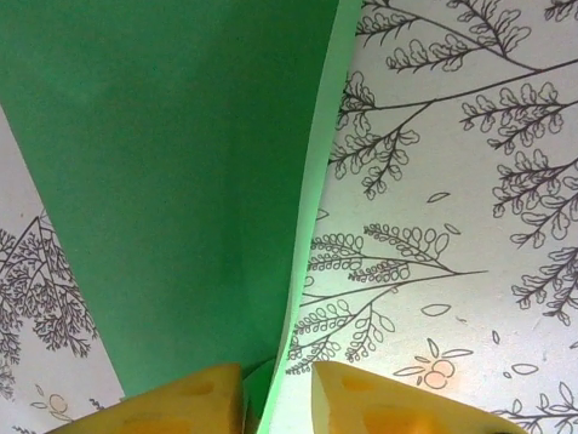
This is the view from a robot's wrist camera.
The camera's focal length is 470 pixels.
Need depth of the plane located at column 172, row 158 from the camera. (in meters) Close to 0.118 m.
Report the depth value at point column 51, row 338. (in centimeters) It's roughly 15.8 cm from the lens.
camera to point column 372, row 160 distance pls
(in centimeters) It's 11.0 cm away.
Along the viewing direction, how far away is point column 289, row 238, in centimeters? 11.9 cm or so.
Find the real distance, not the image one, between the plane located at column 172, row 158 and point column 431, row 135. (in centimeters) About 6.2 cm apart.
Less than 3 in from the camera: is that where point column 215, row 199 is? no
